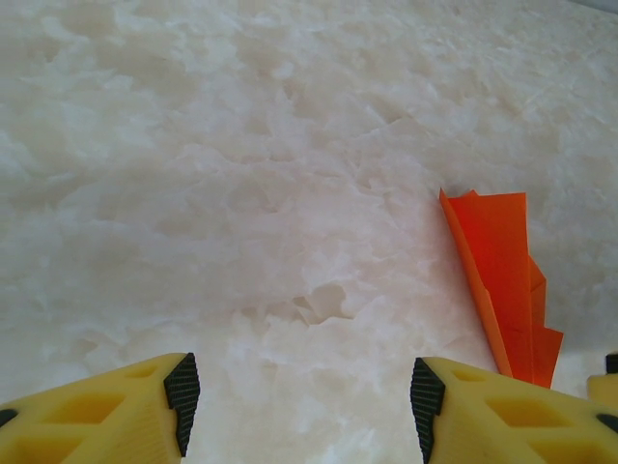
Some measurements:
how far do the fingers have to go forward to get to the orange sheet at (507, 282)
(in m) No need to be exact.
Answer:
Close to 0.16 m.
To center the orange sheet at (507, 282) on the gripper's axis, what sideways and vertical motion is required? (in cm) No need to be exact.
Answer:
The gripper should go 15 cm right and 8 cm down.
